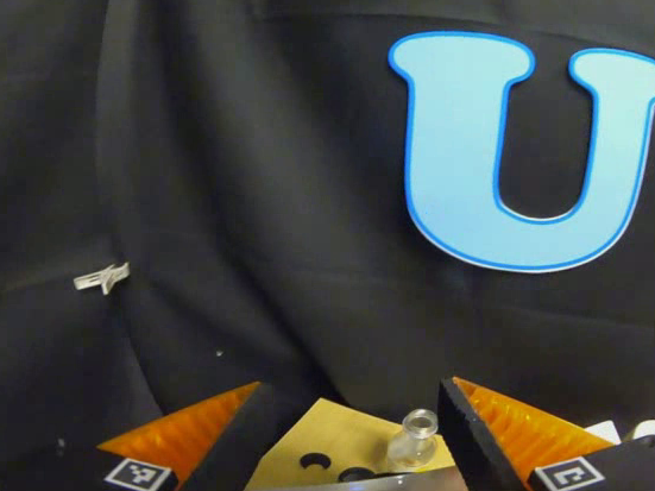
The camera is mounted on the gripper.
[request] what depth is the spot at (465, 438) at
Answer in a sentence.
[reply] The depth is 107 mm.
[request] what depth is the spot at (306, 81) at
Answer in a sentence.
[reply] The depth is 438 mm.
[request] what depth is the spot at (247, 153) at
Answer in a sentence.
[reply] The depth is 494 mm.
[request] what depth is the spot at (191, 473) at
Answer in a sentence.
[reply] The depth is 81 mm.
[request] what depth is the spot at (540, 279) at
Answer in a sentence.
[reply] The depth is 398 mm.
[request] what depth is the spot at (76, 253) at
Answer in a sentence.
[reply] The depth is 561 mm.
[request] How far back from the lens is the spot at (647, 233)? Tell me briefly.
[reply] Around 316 mm.
